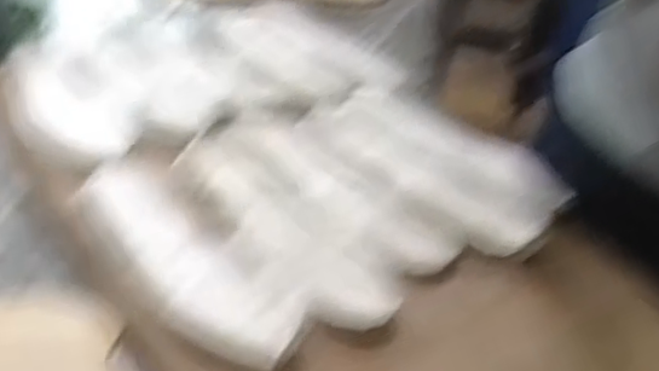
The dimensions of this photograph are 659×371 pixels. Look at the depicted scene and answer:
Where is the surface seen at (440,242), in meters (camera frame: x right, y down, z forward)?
(0.098, 0.051, 0.702)

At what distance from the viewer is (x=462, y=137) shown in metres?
0.862

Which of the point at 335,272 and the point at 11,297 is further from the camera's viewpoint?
the point at 335,272

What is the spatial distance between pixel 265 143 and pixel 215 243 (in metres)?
0.176

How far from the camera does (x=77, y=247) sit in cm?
62.6

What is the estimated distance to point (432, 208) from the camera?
74.1cm

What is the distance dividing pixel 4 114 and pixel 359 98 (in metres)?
0.394

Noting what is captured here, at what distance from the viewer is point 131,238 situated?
0.630 m

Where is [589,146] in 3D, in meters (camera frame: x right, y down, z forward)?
(0.246, -0.036, 0.774)

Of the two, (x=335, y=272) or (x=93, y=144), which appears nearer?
(x=335, y=272)

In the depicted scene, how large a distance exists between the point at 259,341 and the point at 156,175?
0.726 feet

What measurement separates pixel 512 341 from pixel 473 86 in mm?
1263

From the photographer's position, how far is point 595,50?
2.488ft

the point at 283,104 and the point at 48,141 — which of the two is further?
the point at 283,104

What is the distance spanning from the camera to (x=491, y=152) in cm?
83.1

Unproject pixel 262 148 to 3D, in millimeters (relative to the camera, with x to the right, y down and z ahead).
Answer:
(-69, -38, 789)

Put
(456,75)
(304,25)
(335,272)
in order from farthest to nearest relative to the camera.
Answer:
1. (456,75)
2. (304,25)
3. (335,272)

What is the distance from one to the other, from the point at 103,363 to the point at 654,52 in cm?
52.5

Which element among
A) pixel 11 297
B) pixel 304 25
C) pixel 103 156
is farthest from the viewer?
pixel 304 25

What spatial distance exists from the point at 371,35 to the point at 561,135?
412 mm

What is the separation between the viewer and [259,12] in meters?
1.077

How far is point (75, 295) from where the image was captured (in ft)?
1.935

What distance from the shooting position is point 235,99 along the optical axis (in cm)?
85.3
